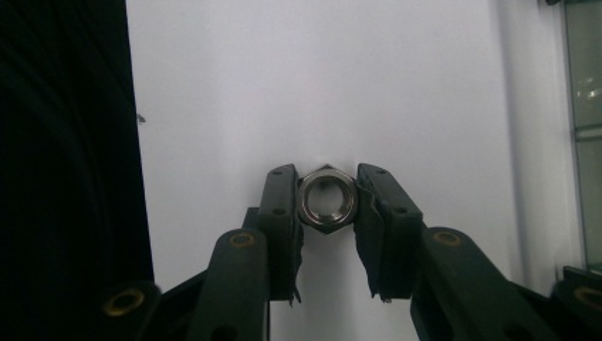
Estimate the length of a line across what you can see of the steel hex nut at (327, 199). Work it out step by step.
True span ≈ 1.7 cm
Edge pixels: (313, 172), (341, 226)
Span in the image = sqrt((341 - 313)^2 + (226 - 172)^2) = 61 px
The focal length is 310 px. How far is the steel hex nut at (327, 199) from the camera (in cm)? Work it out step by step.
Distance = focal length * true span / span in the image = 310 * 1.7 / 61 = 8.6 cm
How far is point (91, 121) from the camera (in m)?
0.183
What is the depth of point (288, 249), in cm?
7.0
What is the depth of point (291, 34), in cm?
11.1
